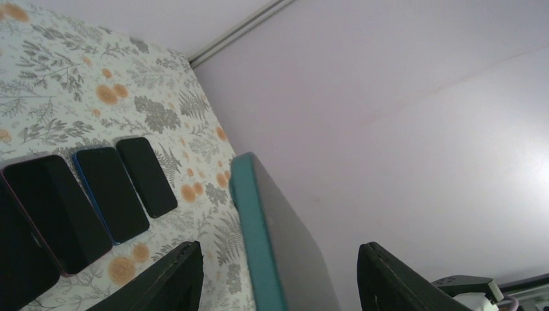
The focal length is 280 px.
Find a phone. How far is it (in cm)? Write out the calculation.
Location: (98, 162)
Opposite edges: (92, 149), (131, 237)
Size in the image = √((131 − 92)² + (237 − 149)²) = 96 px
Physical size ≈ 14.5 cm
Distance from the camera = focal length × physical size ÷ size in the image = 280 × 14.5 ÷ 96 = 42.3 cm
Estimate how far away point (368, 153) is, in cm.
81.8
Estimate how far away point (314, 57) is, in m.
0.814
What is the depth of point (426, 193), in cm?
79.2
